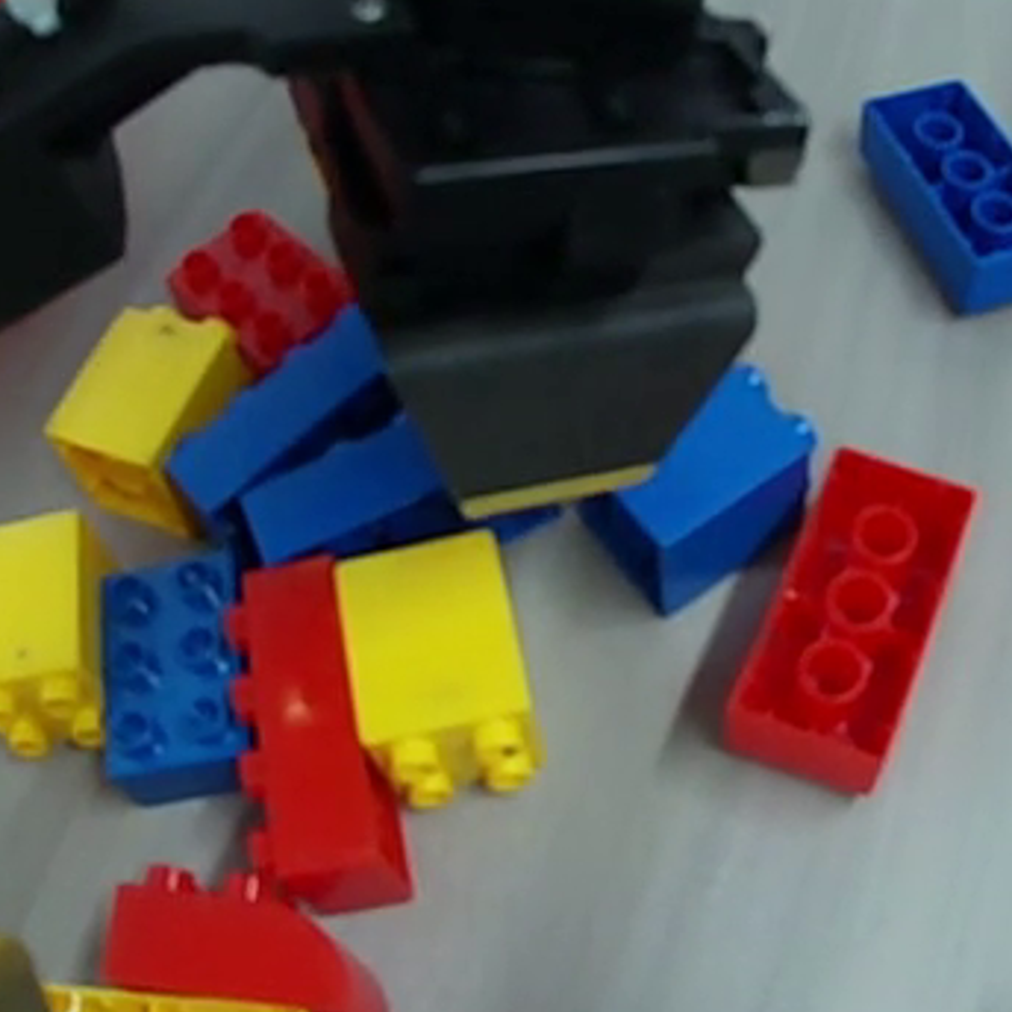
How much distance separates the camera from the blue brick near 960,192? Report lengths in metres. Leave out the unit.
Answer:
0.29
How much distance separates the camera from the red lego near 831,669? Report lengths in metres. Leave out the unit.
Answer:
0.23
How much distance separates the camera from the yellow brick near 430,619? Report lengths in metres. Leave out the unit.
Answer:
0.23
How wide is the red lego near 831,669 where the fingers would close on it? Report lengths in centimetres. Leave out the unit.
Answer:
3
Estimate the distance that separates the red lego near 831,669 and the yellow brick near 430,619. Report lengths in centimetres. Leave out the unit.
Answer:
8
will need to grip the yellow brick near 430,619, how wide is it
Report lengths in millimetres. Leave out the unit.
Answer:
32
